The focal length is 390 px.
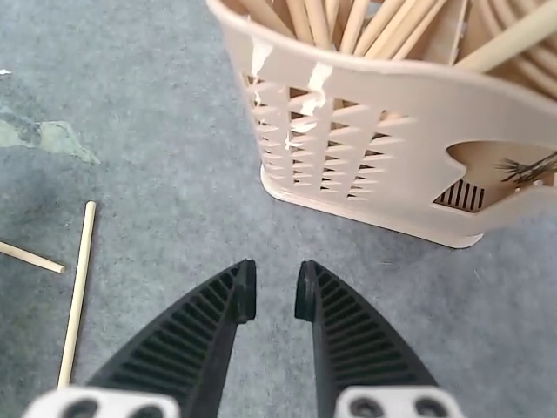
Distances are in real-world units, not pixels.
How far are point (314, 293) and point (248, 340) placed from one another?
0.13 metres

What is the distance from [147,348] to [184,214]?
0.553 feet

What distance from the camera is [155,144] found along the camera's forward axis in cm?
26.5

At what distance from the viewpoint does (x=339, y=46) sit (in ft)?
0.46

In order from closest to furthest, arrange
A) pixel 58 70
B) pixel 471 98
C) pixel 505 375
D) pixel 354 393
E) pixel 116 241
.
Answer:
pixel 354 393, pixel 471 98, pixel 505 375, pixel 116 241, pixel 58 70

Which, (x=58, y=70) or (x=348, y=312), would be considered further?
(x=58, y=70)

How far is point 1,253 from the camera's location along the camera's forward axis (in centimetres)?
24.9

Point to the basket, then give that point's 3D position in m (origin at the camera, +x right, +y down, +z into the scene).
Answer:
[348,166], at (0.027, -0.019, 0.174)

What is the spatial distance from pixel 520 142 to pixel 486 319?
0.494 ft

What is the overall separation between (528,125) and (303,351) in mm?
171

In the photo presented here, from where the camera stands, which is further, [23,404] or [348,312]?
[23,404]

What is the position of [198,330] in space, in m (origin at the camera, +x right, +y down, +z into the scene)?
(-0.022, 0.030, 0.097)

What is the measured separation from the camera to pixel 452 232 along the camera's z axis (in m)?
0.22

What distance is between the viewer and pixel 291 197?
24.8cm

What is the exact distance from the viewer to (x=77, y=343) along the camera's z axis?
0.23 meters

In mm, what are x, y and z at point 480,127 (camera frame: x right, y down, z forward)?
(54, -23, 111)

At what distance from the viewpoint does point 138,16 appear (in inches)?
11.50

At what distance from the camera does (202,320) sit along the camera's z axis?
3.95 inches
